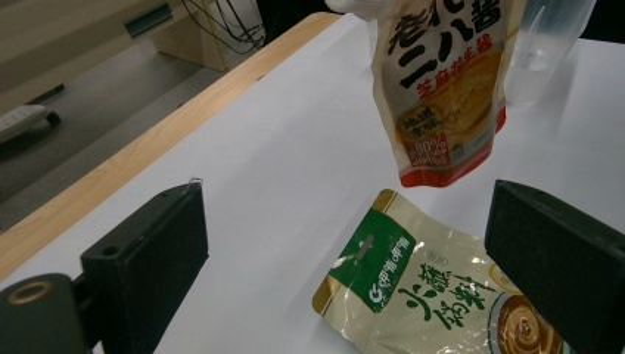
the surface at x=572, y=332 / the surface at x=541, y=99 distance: 38.8 cm.
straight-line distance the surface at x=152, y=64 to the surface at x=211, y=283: 193.1 cm.
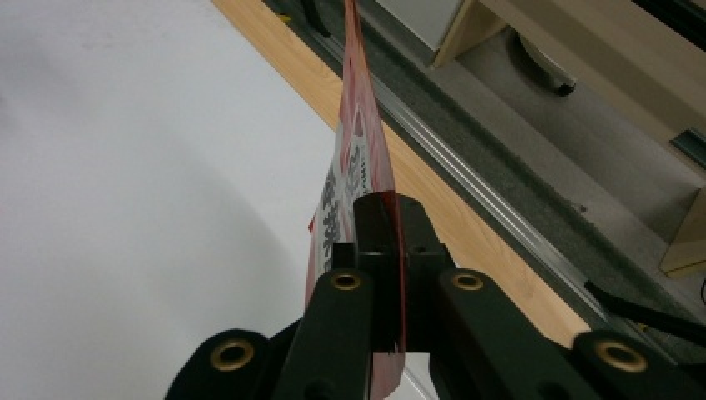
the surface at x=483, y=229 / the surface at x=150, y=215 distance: 38.8 cm.
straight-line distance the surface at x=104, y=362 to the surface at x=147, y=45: 38.0 cm.
